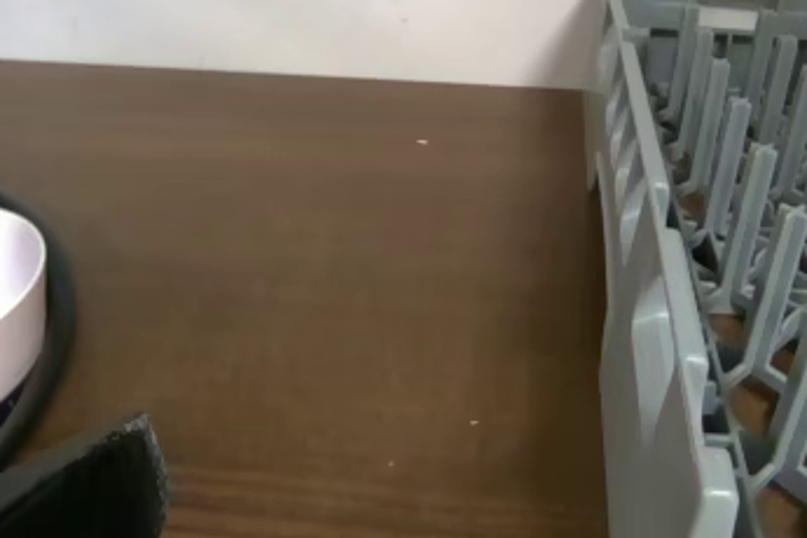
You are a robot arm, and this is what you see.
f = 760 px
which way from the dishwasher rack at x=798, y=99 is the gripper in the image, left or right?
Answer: left
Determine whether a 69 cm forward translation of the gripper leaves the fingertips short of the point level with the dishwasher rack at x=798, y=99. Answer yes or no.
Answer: no
